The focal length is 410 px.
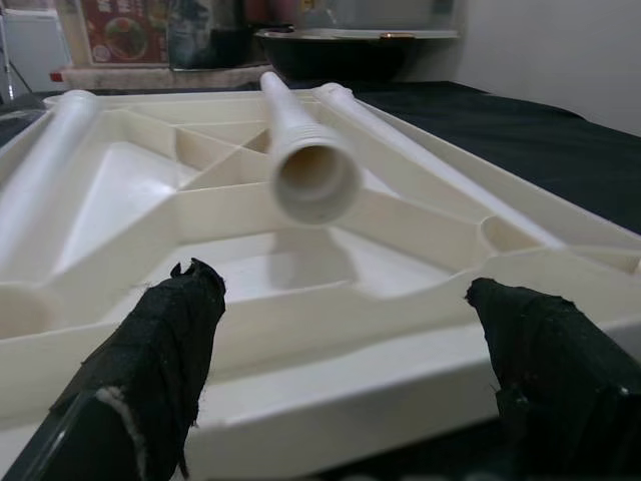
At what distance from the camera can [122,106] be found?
418mm

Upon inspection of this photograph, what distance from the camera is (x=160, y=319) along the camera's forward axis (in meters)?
0.072

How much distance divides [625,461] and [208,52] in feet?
3.442

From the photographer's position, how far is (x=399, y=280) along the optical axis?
0.209 metres

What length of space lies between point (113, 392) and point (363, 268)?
0.169 metres

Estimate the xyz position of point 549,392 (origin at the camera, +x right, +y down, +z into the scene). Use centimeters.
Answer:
(4.0, 2.7, 7.2)

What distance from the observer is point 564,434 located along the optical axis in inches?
2.68

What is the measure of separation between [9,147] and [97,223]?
0.365ft

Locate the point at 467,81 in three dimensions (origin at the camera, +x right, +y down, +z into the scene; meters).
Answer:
(0.275, -0.308, 0.791)

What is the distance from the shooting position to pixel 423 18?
2.482 feet

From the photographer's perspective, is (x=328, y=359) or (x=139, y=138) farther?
(x=139, y=138)

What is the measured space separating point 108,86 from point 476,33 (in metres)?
0.778

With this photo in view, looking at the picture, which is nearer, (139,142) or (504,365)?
(504,365)

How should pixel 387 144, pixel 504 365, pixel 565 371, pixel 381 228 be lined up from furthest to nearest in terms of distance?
pixel 387 144
pixel 381 228
pixel 504 365
pixel 565 371

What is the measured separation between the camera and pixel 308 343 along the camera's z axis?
0.141 meters

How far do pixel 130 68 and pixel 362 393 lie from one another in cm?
101.7

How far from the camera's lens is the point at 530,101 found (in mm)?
663

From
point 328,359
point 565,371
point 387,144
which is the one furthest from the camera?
point 387,144

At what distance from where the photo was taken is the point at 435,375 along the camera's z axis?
0.124 m

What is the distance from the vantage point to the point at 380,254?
0.757 feet

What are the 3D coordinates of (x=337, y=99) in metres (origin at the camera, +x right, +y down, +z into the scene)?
(0.013, -0.158, 0.457)

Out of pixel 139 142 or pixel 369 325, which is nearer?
pixel 369 325

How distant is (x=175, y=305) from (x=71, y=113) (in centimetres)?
35.8
